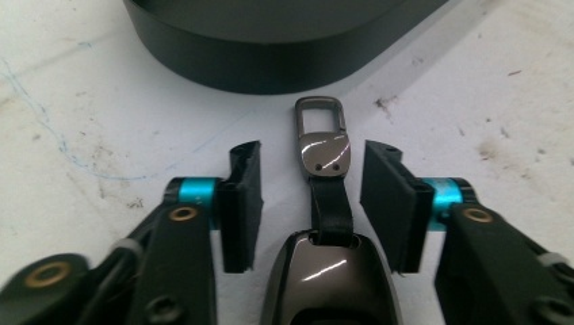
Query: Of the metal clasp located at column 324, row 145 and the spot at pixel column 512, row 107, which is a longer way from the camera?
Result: the spot at pixel column 512, row 107
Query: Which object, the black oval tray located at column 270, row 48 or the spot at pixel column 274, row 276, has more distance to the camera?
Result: the black oval tray located at column 270, row 48
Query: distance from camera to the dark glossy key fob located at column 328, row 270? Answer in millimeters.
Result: approximately 76 millimetres
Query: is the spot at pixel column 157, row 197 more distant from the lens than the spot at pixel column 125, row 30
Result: no
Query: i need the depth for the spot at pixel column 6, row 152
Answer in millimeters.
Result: approximately 120 millimetres
